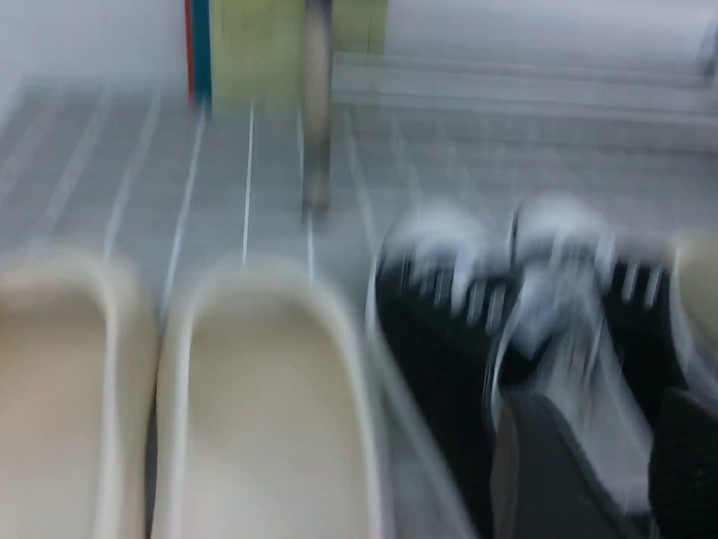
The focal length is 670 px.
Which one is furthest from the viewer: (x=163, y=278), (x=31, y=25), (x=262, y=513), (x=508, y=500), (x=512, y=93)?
(x=512, y=93)

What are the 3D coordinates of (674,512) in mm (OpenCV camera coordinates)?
(50, 39, 109)

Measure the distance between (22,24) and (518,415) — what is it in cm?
75.7

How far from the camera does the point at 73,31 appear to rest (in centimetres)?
71.5

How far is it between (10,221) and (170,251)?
0.133 metres

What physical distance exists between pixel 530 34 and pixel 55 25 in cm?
53.0

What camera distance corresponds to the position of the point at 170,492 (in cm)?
26.2

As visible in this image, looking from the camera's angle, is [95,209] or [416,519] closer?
[416,519]

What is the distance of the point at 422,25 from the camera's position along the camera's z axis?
2.554 feet

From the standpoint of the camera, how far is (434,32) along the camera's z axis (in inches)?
30.95

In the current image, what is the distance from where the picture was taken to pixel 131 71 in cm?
74.7

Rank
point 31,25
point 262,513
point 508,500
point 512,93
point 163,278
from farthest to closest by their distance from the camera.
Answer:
point 512,93, point 31,25, point 163,278, point 262,513, point 508,500

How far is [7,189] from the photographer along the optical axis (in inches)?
22.58

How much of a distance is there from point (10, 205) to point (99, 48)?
0.841 ft

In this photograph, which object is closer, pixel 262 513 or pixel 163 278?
pixel 262 513

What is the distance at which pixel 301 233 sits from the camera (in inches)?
21.96

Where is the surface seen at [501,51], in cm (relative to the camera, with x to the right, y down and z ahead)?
(17.0, -26.0, 81.5)

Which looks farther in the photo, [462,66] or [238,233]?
[462,66]

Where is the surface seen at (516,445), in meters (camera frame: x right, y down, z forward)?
(0.023, 0.025, 0.098)

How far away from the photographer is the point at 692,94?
0.884m

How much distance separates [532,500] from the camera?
3.39 inches

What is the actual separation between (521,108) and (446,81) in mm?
103

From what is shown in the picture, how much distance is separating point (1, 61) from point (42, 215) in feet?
0.909
